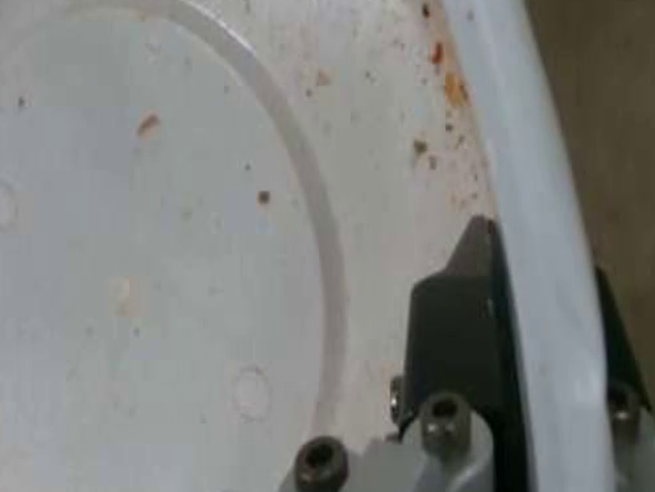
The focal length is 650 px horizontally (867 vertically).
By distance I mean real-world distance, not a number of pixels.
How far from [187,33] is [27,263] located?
6.7 centimetres

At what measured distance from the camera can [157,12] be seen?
0.174 m

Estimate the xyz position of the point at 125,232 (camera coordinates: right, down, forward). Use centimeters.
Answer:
(-5.2, -0.3, 18.5)

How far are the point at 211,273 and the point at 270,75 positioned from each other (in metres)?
0.042

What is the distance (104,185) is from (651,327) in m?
0.635

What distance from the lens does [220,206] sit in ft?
0.575

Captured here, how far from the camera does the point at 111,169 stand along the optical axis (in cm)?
18.3

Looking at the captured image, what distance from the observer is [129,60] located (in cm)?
17.8

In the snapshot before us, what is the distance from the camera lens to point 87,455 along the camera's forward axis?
7.69 inches

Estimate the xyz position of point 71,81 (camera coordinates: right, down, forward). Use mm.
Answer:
(-66, -33, 183)

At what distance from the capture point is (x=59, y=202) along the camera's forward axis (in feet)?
0.620

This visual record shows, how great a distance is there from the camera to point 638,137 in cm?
63.4

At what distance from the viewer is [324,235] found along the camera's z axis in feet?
0.556

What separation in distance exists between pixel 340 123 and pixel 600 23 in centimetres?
57.3

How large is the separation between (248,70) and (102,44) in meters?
0.040

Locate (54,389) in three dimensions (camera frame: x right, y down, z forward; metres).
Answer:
(-0.074, 0.030, 0.196)

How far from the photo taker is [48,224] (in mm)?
191

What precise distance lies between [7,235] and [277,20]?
89mm
